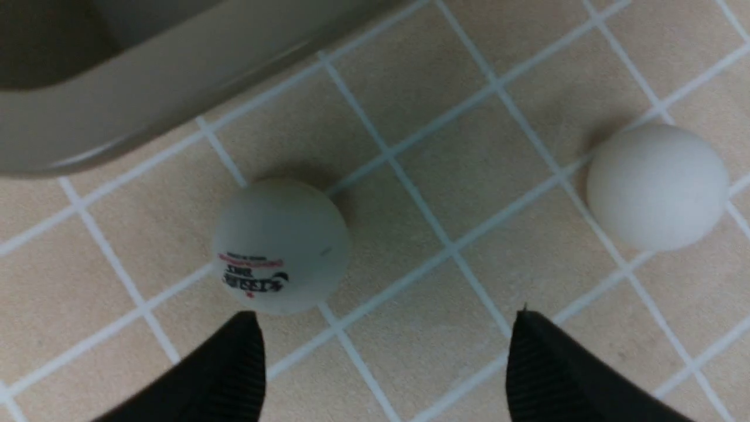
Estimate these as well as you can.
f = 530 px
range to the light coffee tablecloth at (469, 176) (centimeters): 18.9
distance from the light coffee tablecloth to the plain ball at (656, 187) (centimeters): 5.9
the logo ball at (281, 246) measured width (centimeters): 3.8
